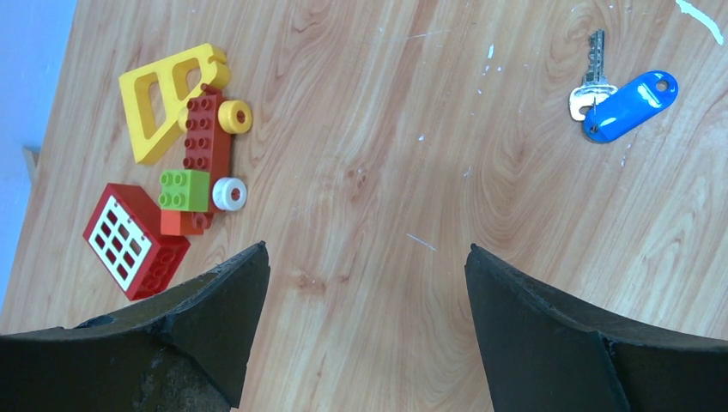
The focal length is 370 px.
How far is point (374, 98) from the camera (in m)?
0.27
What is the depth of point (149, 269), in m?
0.33
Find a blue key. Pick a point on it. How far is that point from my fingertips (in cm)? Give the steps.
Where the fingertips would meet: pixel (367, 253), depth ~ 14.9 cm
Blue key: pixel (648, 94), depth ~ 19.8 cm
Ahead = object depth - fingertip depth = 19.8 - 14.9 = 4.9 cm
Right of the fingertips ~ 15.2 cm
Down from the fingertips ~ -7.9 cm
Distance = sqrt(ahead**2 + right**2 + down**2) = sqrt(4.9**2 + 15.2**2 + (-7.9)**2) = 17.8 cm
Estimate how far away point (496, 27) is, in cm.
23.9
